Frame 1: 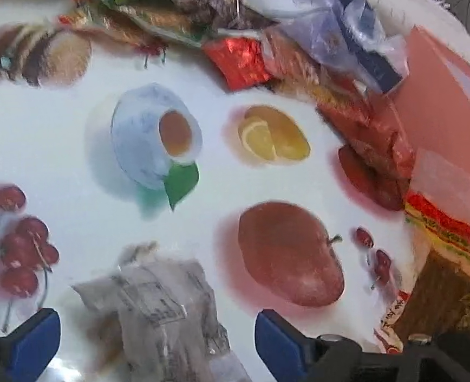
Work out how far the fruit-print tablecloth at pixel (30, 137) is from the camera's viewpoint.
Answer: Close to 9.3 inches.
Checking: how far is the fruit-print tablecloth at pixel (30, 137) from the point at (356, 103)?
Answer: Straight line: 14.5 inches.
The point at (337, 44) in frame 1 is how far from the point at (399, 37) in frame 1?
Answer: Estimated: 3.6 inches.
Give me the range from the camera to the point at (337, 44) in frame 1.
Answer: It's about 16.6 inches away.
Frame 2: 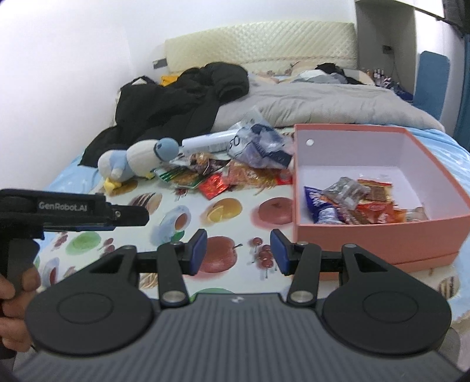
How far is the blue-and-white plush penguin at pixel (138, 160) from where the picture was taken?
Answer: Roughly 21.7 inches.
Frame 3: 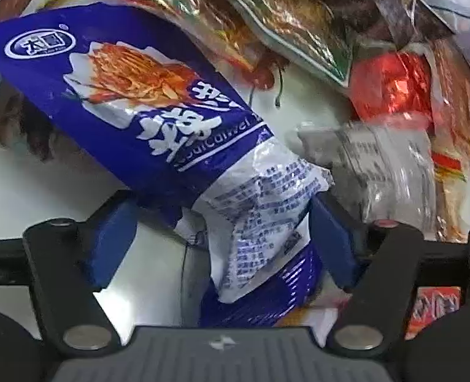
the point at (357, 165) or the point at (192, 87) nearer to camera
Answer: The point at (192, 87), I think.
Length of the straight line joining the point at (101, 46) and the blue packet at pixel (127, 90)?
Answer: I get 0.8 inches.
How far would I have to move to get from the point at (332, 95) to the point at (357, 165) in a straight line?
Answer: Best guess: 2.7 inches.
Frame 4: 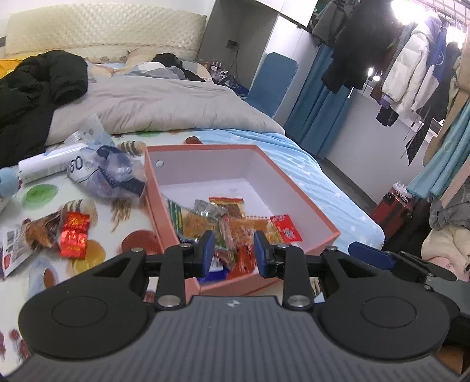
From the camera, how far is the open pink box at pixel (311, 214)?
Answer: Close to 18.1 inches.
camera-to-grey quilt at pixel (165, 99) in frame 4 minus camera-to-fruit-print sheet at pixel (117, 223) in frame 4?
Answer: The grey quilt at pixel (165, 99) in frame 4 sits 15.5 inches further back.
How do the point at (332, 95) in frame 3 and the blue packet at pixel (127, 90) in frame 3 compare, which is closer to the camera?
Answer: The closer one is the blue packet at pixel (127, 90) in frame 3.
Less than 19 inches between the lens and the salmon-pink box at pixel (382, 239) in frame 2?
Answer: Yes
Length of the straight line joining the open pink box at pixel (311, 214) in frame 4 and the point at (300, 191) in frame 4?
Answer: I'd say 2.3 inches.
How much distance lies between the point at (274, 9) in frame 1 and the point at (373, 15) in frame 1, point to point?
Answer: My estimate is 4.9 inches.
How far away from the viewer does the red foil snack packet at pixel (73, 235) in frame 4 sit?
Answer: 13.1 inches, roughly.
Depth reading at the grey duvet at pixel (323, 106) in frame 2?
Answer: I'd say 29.5 inches.
